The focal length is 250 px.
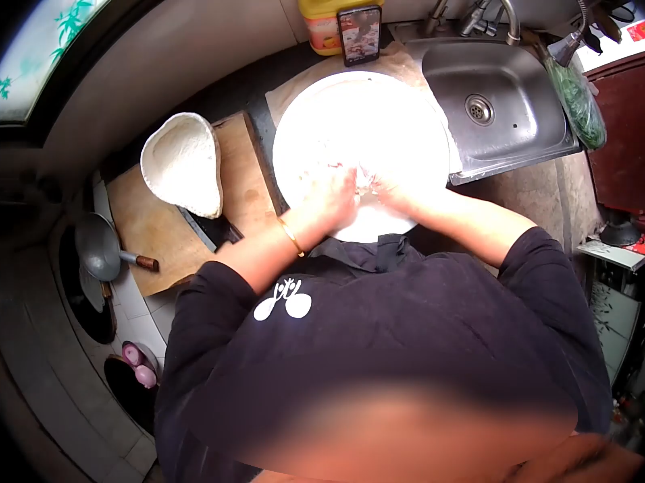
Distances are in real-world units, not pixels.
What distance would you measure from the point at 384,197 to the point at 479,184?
129.7 centimetres

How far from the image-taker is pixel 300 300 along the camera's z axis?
22.8 centimetres

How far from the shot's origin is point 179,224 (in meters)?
0.493

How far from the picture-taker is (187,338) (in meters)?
0.214

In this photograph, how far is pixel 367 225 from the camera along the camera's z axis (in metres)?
0.436

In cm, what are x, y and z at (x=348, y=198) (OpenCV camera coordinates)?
(4.0, -6.5, 37.4)

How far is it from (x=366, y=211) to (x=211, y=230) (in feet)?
1.033

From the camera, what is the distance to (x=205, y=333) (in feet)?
0.726

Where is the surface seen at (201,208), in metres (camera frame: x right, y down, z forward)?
(-0.221, -0.060, 0.414)

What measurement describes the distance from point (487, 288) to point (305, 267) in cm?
30.1

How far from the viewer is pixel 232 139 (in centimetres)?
44.3

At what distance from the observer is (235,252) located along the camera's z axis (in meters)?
0.315

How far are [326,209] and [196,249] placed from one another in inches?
12.89

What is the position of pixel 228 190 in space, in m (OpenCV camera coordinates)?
(-0.187, -0.101, 0.461)

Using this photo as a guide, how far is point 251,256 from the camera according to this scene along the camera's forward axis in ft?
1.004

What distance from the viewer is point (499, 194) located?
1.180m
